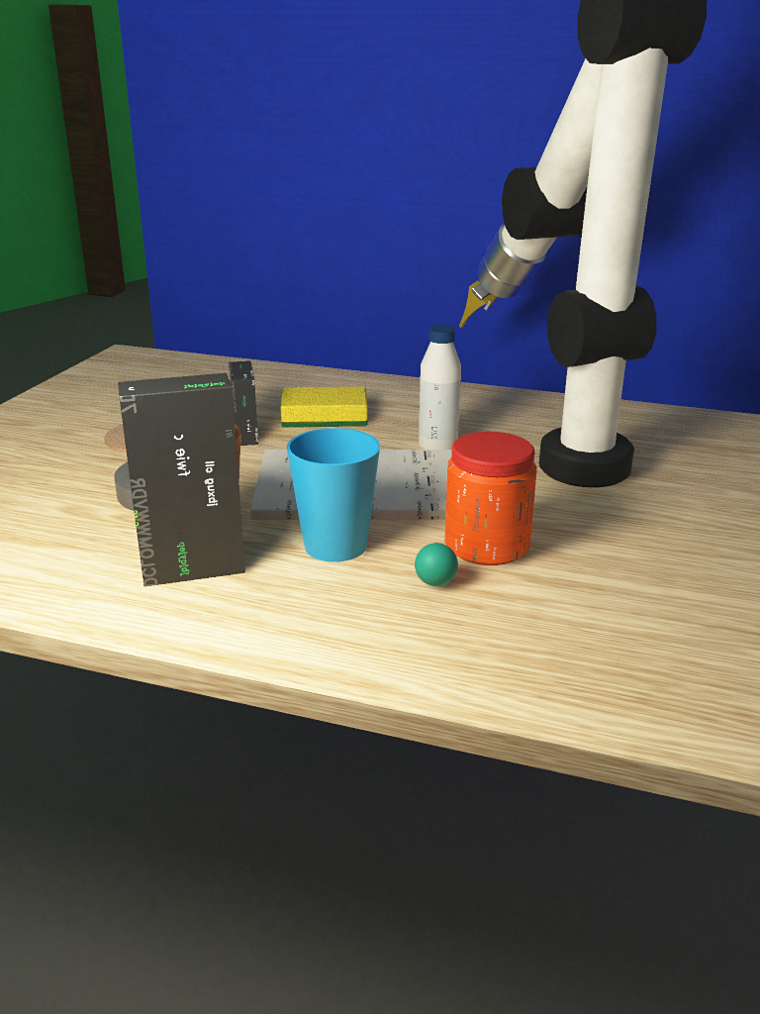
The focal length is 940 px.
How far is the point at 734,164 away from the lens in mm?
1252

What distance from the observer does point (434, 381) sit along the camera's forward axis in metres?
1.097

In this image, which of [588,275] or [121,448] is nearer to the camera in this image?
[588,275]

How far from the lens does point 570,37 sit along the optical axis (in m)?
1.246

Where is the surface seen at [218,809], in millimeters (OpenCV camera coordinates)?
(-247, 461, 1427)

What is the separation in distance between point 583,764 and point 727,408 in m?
0.875

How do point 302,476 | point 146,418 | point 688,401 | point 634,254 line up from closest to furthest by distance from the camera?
point 146,418
point 302,476
point 634,254
point 688,401

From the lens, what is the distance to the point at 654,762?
65.6 centimetres

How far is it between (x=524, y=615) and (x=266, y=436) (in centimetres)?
48.3

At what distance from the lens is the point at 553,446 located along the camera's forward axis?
1.063m

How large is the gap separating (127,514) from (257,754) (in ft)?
2.243

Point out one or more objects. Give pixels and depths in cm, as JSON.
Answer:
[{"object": "ball", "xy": [436, 564], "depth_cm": 83.6}, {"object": "bottle", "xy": [439, 391], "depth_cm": 110.1}]

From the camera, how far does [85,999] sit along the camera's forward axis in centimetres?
114.7

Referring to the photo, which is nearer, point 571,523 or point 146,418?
point 146,418

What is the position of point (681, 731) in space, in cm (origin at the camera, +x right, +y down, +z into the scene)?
(22.0, 16.4, 68.4)

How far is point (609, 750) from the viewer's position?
0.666m

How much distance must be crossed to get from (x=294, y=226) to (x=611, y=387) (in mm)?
679

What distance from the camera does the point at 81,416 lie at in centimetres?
123.2
